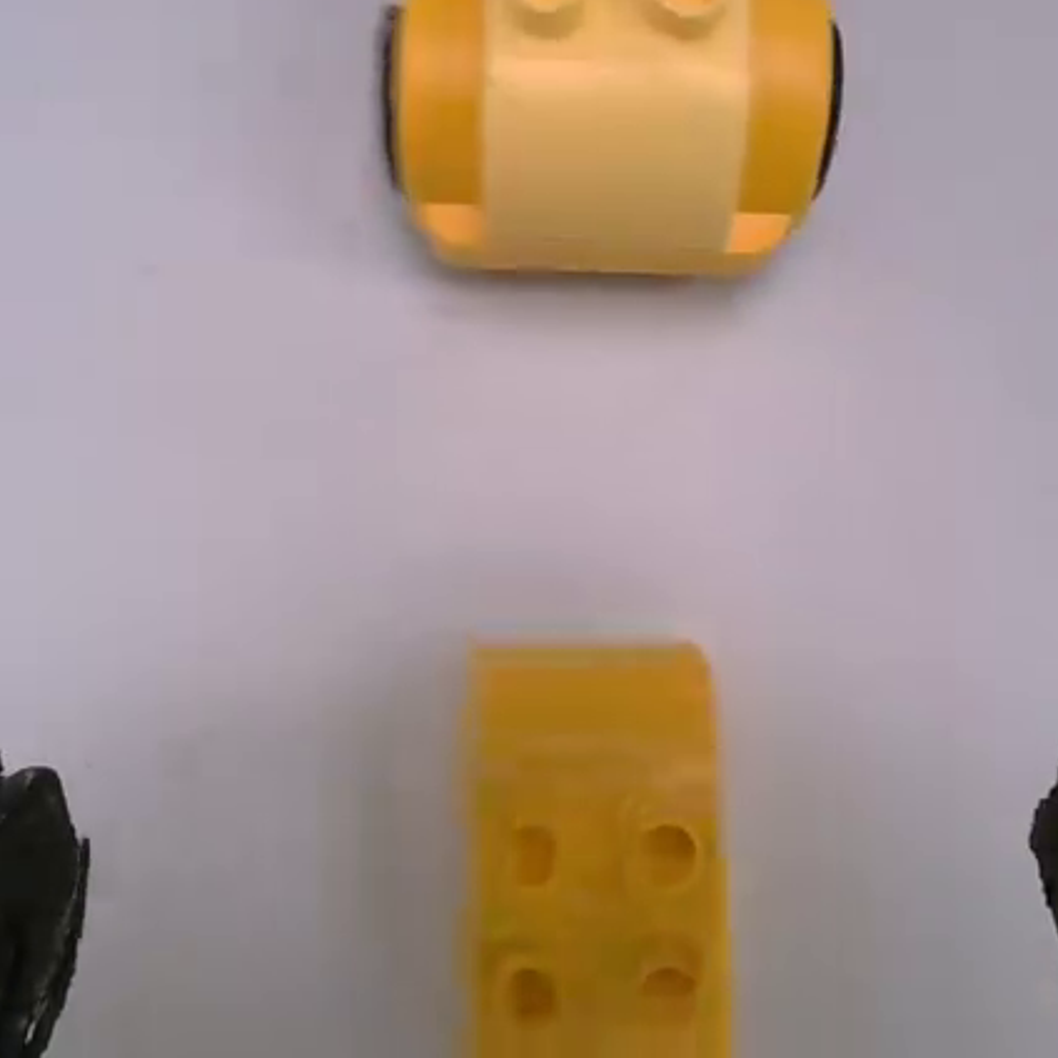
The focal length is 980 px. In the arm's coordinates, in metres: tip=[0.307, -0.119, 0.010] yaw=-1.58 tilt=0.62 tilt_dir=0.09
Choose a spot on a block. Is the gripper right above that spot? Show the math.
Block: pixel (600, 859)
Going straight down, the gripper lands at: (556, 786)
Gap right in the image ≈ 0.005 m
Gap up in the image ≈ -0.009 m
Image right, in the arm's axes = (cos(yaw), sin(yaw)) = (cos(-1.58), sin(-1.58)) = (-0.009, -1.000)
Image up, in the arm's axes = (-sin(yaw), cos(yaw)) = (1.000, -0.009)
Move = gap right * image right + gap up * image up = 0.005 * (-0.009, -1.000) + (-0.009) * (1.000, -0.009) = (-0.009, -0.005) m
Target = tip + move = (0.307, -0.119) + (-0.009, -0.005) = (0.298, -0.124) m
Distance to move = sqrt((-0.009)^2 + (-0.005)^2) = 0.010 m
Lined up (within 0.02 m)? 0.010 < 0.02, so yes
